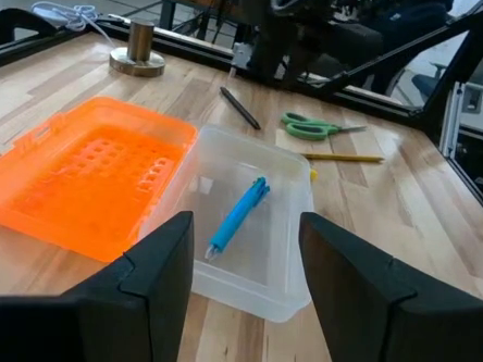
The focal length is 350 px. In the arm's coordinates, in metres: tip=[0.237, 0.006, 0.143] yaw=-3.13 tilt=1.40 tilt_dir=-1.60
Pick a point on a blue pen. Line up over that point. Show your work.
Blue pen: at (259, 188)
Going straight down, the gripper lands: below the picture
Offset right in the picture ≈ 0.061 m
Offset up in the picture ≈ 0.230 m
Picture right, in the arm's axes = (cos(yaw), sin(yaw)) = (cos(-3.13), sin(-3.13)) = (-1.000, -0.012)
Picture up, in the arm's axes = (-sin(yaw), cos(yaw)) = (0.012, -1.000)
Move = offset right × picture right + offset up × picture up = 0.061 × (-1.000, -0.012) + 0.230 × (0.012, -1.000) = (-0.058, -0.231) m
Target = tip + move = (0.237, 0.006) + (-0.058, -0.231) = (0.179, -0.225) m
Distance to move = √((-0.058)² + (-0.231)²) = 0.238 m
Already lined up (within 0.02 m)? 0.238 ≥ 0.02, so no
